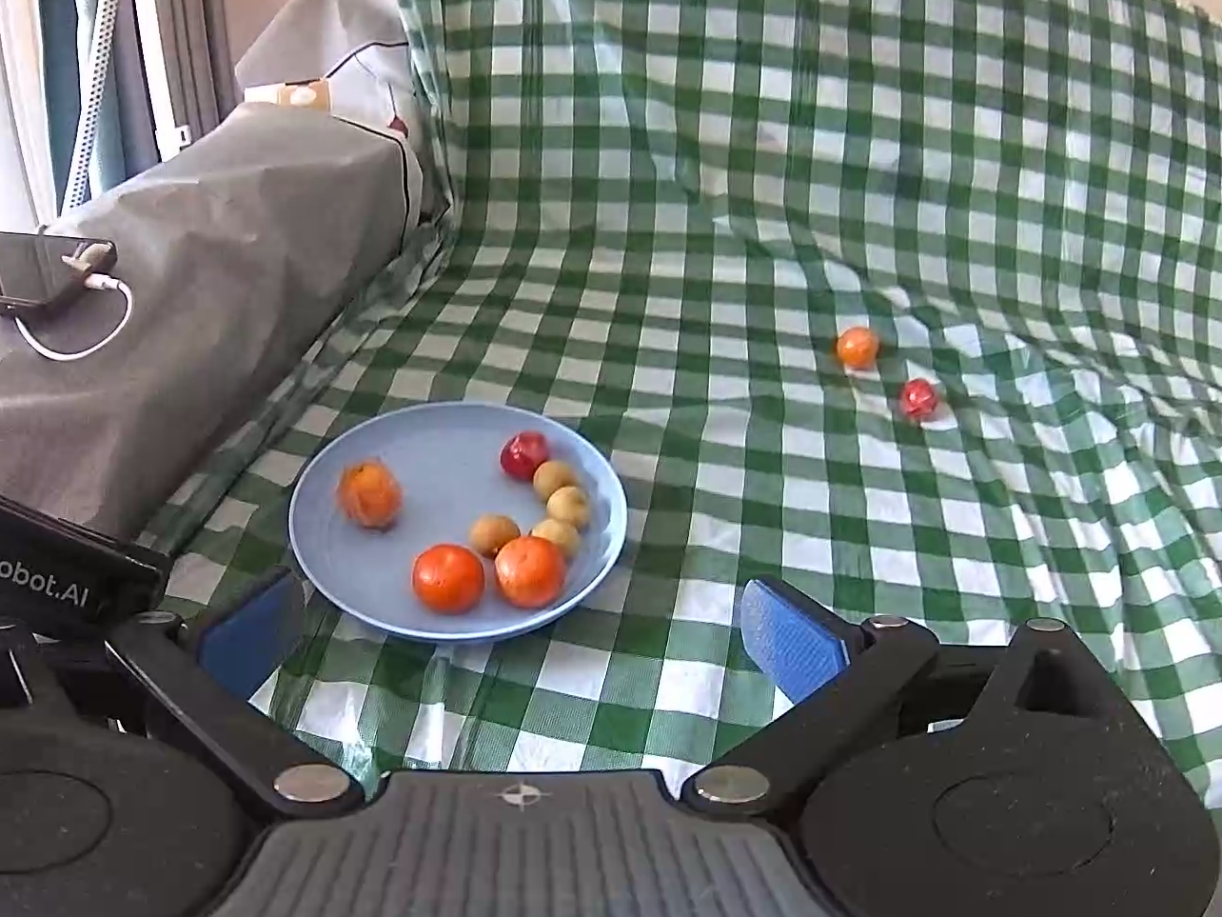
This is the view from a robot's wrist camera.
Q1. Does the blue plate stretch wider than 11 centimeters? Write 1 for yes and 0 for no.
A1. 1

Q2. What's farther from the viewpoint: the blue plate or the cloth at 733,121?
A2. cloth

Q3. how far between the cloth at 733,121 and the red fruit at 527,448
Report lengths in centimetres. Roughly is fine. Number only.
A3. 45

